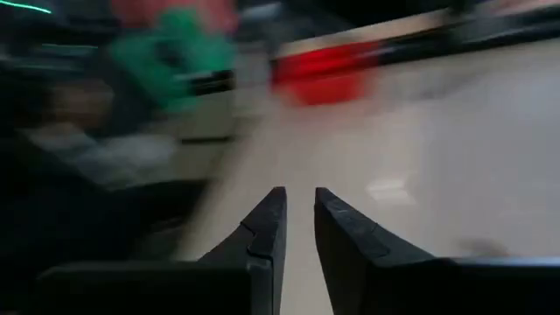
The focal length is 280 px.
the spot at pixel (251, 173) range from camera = 47.1cm
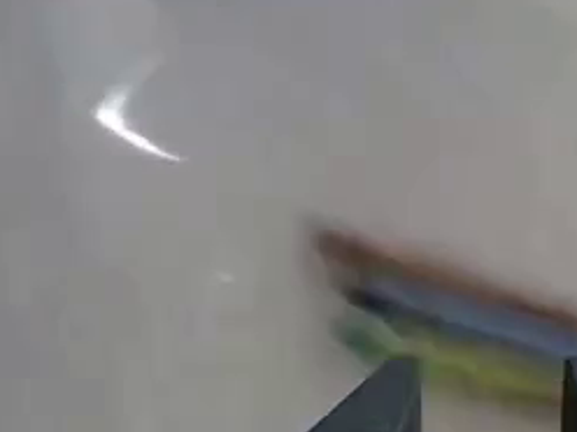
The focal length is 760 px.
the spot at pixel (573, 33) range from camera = 23.8cm
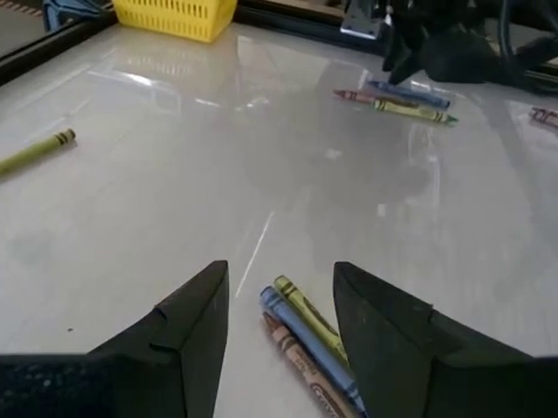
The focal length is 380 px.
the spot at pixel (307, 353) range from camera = 19.5cm
